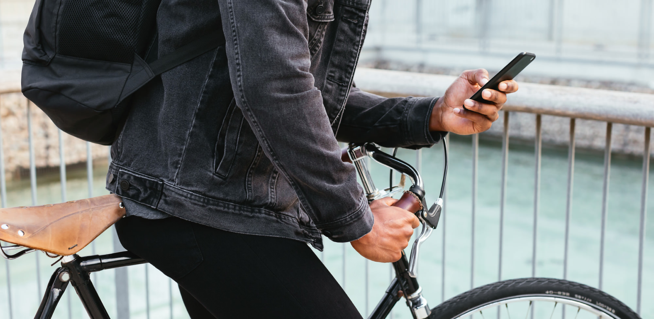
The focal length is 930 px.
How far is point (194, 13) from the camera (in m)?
1.20
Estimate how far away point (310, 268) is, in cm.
126.9
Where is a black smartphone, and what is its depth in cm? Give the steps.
Position in the image: (505, 74)
Edge pixels: (463, 108), (532, 53)
Size in the image = √((532 − 463)² + (108 − 53)²) = 88 px
Physical size ≈ 12.0 cm
Distance from the camera = focal length × physical size / size in the image = 930 × 12.0 / 88 = 126.8 cm
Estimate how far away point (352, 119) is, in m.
1.52
